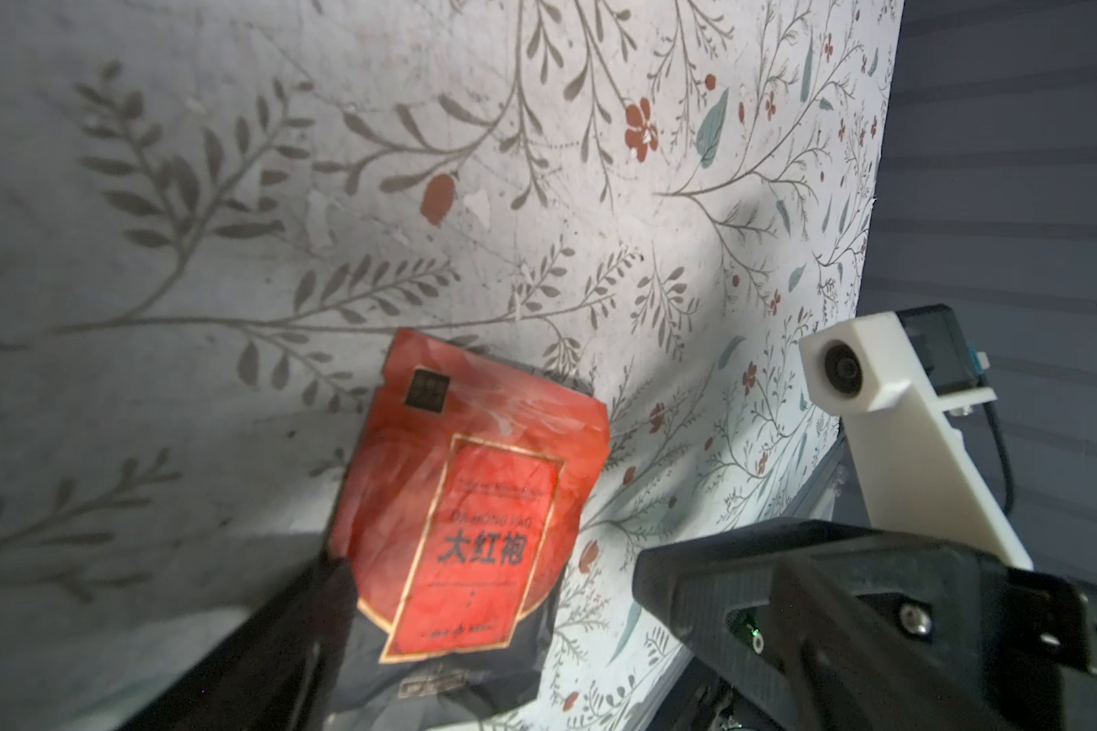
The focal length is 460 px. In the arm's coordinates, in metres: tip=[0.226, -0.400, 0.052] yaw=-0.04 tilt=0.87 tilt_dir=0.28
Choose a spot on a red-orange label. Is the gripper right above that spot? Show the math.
Red-orange label: at (487, 523)
Going straight down, the gripper lands at: (466, 517)
Gap right in the picture ≈ 0.005 m
Gap up in the picture ≈ -0.005 m
Picture right, in the arm's axes = (cos(yaw), sin(yaw)) = (cos(-0.04), sin(-0.04)) = (0.999, -0.040)
Picture up, in the arm's axes = (-sin(yaw), cos(yaw)) = (0.040, 0.999)
Move = gap right * picture right + gap up * picture up = 0.005 * (0.999, -0.040) + (-0.005) * (0.040, 0.999) = (0.005, -0.005) m
Goal = tip + move = (0.226, -0.400) + (0.005, -0.005) = (0.231, -0.405) m
Length of the move = sqrt(0.005^2 + (-0.005)^2) = 0.007 m
Lined up (within 0.02 m)? 0.007 < 0.02, so yes
